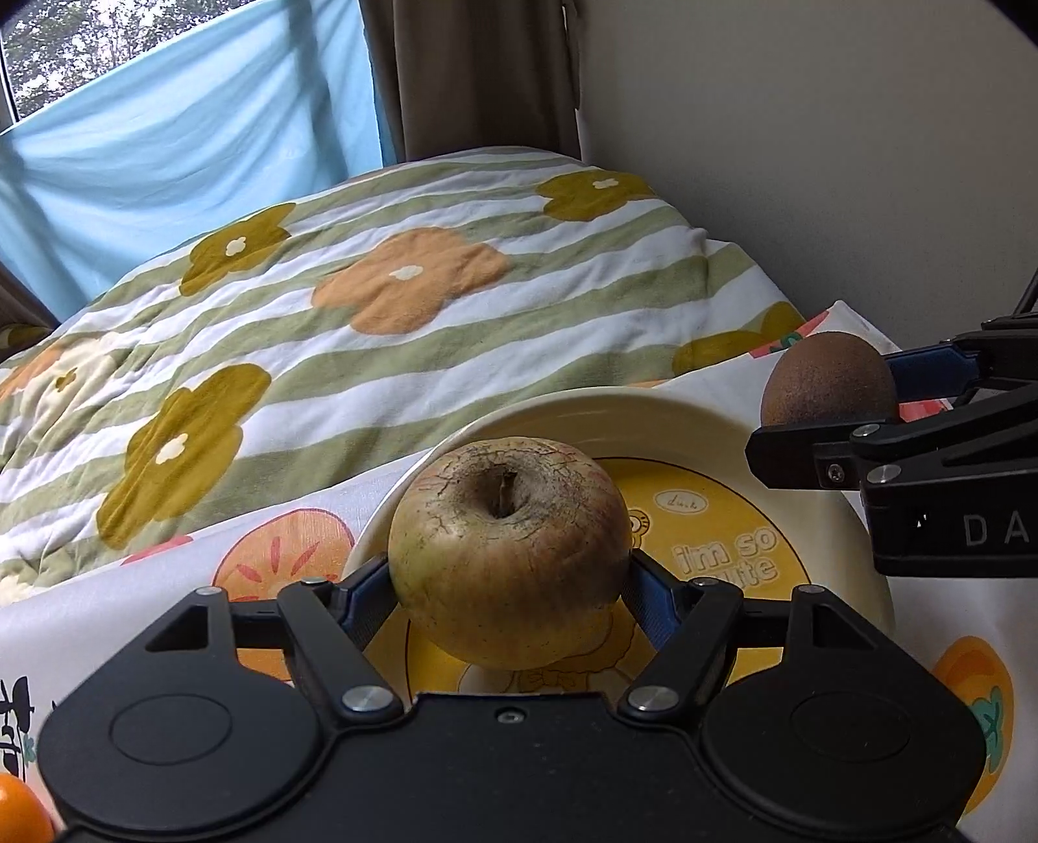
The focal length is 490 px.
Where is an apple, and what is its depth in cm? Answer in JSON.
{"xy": [510, 552], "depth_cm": 11.1}
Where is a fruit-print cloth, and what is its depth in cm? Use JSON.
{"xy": [130, 603], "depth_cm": 18.7}
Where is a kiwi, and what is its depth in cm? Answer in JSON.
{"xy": [828, 383], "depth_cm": 11.7}
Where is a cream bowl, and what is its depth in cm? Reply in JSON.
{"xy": [649, 415], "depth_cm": 19.9}
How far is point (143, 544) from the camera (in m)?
0.406
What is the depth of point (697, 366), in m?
0.510
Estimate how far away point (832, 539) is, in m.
0.157
